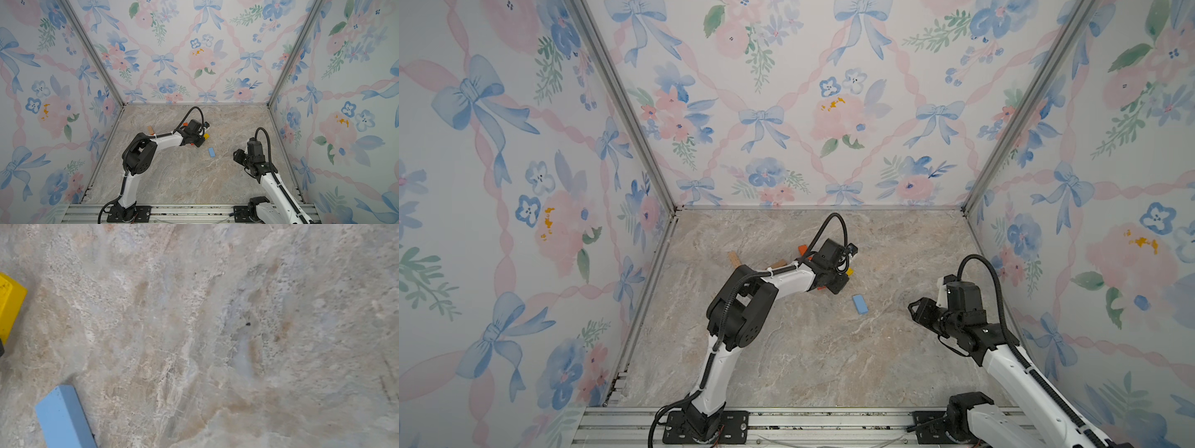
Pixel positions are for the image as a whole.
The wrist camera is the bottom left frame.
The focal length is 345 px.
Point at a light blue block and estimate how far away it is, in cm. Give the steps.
Pixel: (69, 436)
Edges: (46, 442), (89, 427)
Size in pixels = sqrt((89 - 46)^2 + (442 - 427)^2) = 46 px
True size ≈ 3.3 cm
Distance from the camera = focal length * true size / size in pixels = 345 * 3.3 / 46 = 24.8 cm
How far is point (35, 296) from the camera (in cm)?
28.8
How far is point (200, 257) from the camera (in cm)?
21.8
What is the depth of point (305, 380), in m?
0.181
